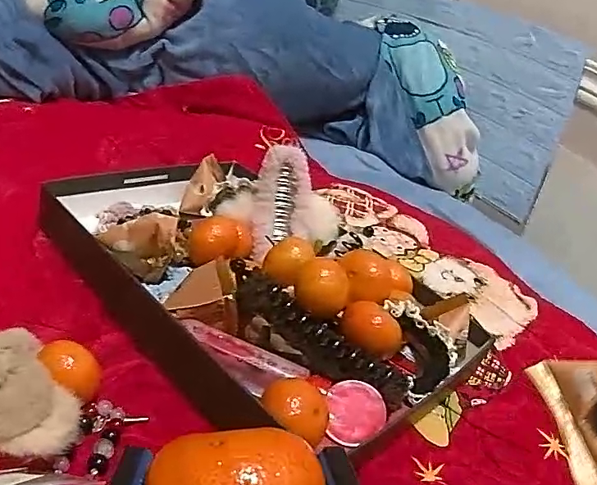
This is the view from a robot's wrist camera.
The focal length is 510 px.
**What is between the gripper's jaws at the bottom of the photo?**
An orange citrus fruit

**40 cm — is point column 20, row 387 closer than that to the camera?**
Yes.

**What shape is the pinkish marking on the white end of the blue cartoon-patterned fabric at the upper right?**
A star

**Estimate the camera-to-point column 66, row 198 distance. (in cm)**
39

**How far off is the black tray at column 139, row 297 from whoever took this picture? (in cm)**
28

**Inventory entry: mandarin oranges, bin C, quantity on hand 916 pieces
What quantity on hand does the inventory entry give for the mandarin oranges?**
916 pieces

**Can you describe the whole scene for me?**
A shallow, dark-sided box sits on a bright red cloth with cartoon prints, filled with small orange citrus fruits, brown wrapped pieces, beads and fluffy or dark accessories. More items lie on the cloth around it, and blue fabric is bunched up behind. At the bottom edge, an orange fruit sits between the dark jaws of a gripper.

